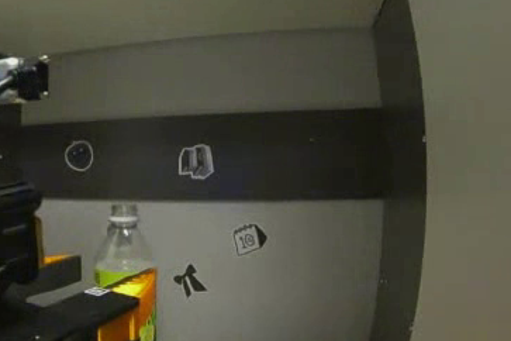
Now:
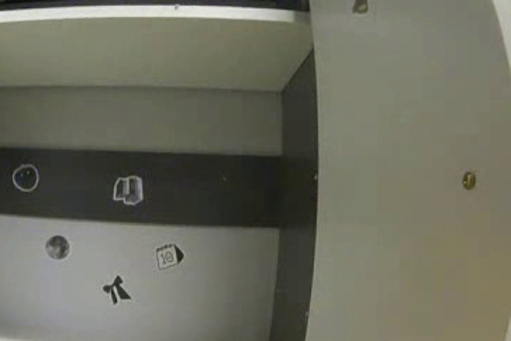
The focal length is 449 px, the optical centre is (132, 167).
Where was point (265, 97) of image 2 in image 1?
[352, 34]
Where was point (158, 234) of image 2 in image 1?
[235, 213]
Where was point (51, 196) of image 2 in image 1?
[108, 175]
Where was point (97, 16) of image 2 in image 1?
out of view
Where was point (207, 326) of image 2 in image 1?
[300, 323]
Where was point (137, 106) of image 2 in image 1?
[196, 61]
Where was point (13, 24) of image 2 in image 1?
out of view
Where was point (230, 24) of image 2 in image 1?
out of view
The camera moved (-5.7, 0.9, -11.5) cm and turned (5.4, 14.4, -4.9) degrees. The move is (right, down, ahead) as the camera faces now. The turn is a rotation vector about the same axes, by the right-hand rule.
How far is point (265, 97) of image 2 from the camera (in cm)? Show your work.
In image 1: (352, 34)
Lens distortion: too large to triangulate
Depth ≈ 65.6 cm
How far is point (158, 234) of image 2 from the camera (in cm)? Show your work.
In image 1: (235, 213)
Lens distortion: too large to triangulate
Depth ≈ 65.6 cm
